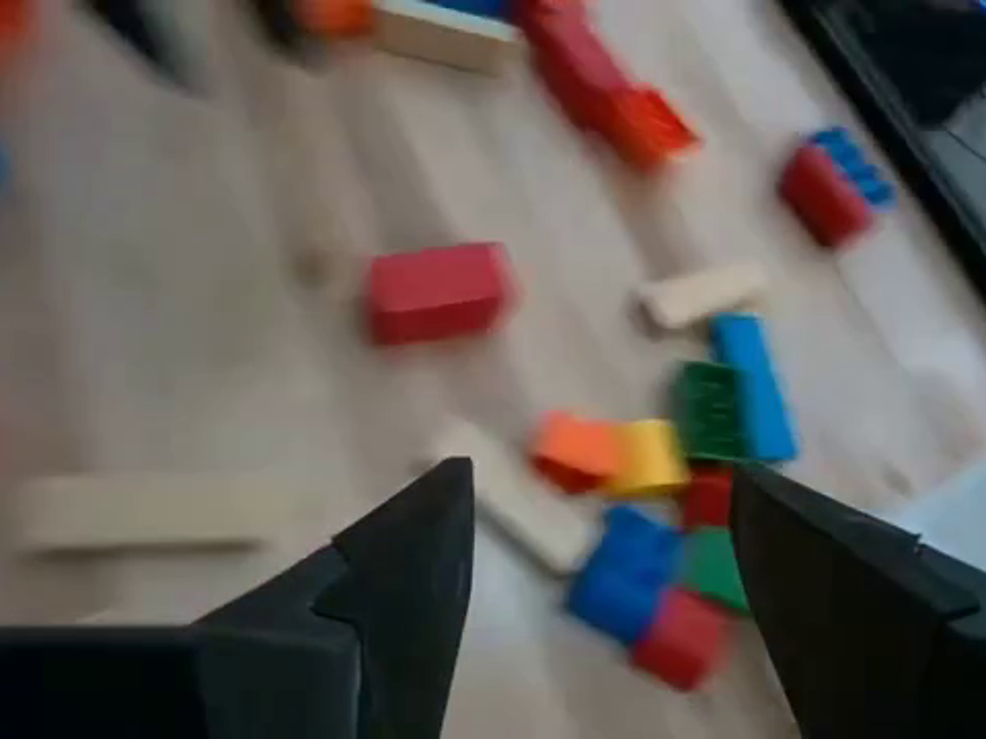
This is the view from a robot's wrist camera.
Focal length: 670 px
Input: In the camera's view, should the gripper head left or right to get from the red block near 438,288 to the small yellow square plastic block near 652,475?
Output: right
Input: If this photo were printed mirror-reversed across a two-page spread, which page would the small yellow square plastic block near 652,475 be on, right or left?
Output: left
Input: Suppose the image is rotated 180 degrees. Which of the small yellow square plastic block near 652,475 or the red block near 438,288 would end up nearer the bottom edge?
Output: the red block
